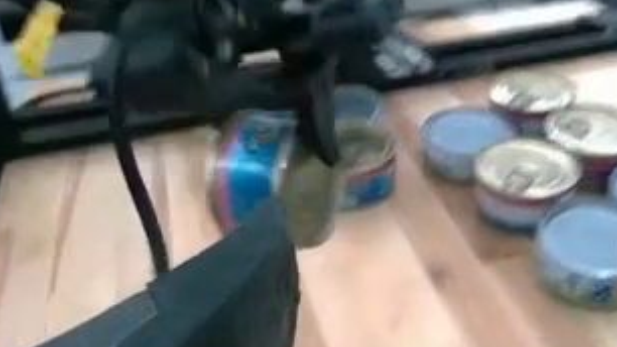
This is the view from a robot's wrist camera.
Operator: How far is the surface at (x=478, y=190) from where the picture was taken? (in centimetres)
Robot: Approximately 51.4 centimetres
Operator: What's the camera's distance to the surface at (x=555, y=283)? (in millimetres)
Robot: Approximately 445 millimetres
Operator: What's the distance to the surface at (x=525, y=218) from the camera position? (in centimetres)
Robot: Approximately 49.1 centimetres
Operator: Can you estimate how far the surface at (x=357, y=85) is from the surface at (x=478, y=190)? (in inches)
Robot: Approximately 9.8 inches
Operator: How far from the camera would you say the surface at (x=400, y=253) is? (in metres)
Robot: Approximately 0.508 metres
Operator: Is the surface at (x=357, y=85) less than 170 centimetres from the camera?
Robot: Yes
